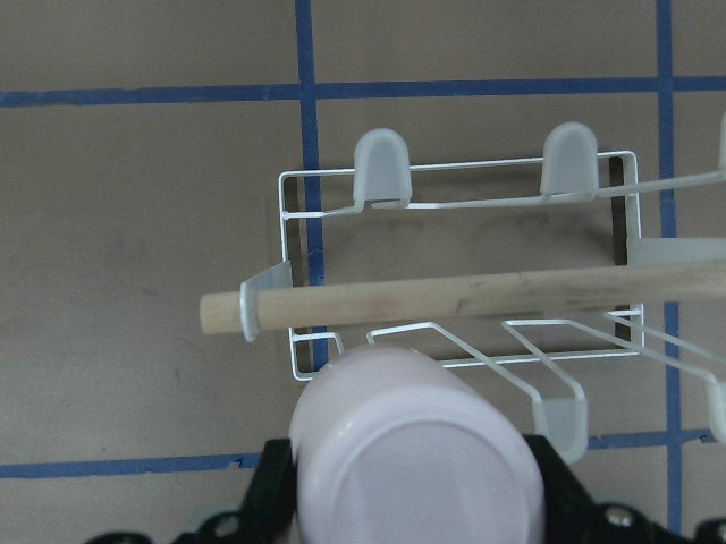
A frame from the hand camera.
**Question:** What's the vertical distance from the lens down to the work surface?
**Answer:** About 34.1cm.

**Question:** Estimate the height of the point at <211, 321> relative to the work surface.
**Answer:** About 17.2cm.

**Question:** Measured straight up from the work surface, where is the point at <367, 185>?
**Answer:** About 15.6cm.

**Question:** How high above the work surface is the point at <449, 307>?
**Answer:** About 17.1cm.

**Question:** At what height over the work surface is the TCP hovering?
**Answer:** About 18.6cm.

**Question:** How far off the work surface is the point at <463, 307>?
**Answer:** About 17.1cm.

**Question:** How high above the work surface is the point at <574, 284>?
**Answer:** About 17.2cm.

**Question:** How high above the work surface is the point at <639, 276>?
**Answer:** About 17.0cm.

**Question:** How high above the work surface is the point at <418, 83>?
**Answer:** About 0.0cm.

